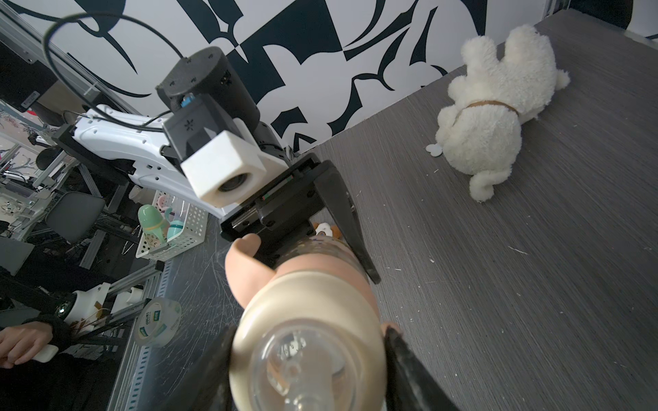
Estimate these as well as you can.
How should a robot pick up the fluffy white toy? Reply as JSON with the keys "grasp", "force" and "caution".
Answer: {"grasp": "around the middle of the body", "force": "gentle, since it is soft and squashes easily", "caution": "avoid pulling on the thin band or the small limbs"}
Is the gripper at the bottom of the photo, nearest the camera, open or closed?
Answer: It is open enough to have a rounded, cream-coloured object between its dark fingers, so it is not fully closed.
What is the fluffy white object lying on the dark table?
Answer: It is a stuffed animal with a thin brown band around it.
the depth at the spot at <585, 22>? A rough figure will do.
Answer: Approx. 0.46m.
Which has the larger distance to the camera, the spot located at <308, 299> or the spot at <352, 78>?
Answer: The spot at <352, 78>.
The spot at <246, 178> is how far from the camera? A rough figure will do.
Answer: Approx. 0.13m.
